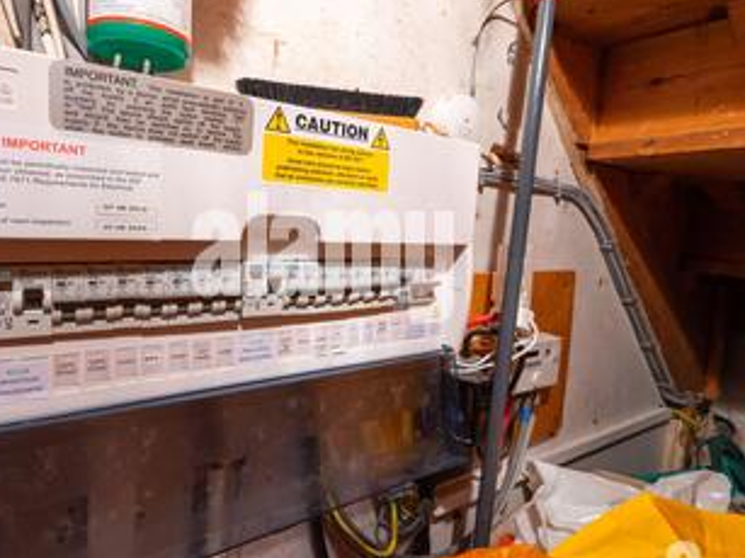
So how far away from us is the point at (x=260, y=20) in this picture?
a. 34.2 centimetres
b. 24.1 centimetres

a. 34.2 centimetres

nearer the camera? the point at (x=93, y=287) or the grey conduit pipe at (x=615, y=275)
a. the point at (x=93, y=287)
b. the grey conduit pipe at (x=615, y=275)

a. the point at (x=93, y=287)

How far is the wooden plank at (x=561, y=326) from me, looking through this camera?
a. 52.9 centimetres
b. 16.3 centimetres
c. 29.4 centimetres

a. 52.9 centimetres

camera to the point at (x=57, y=442) distance pls
a. 26.4 centimetres
b. 16.6 centimetres

a. 26.4 centimetres

How far off is the point at (x=309, y=44) from whoever took this picture?
a. 24.7 centimetres
b. 36.1 centimetres

b. 36.1 centimetres

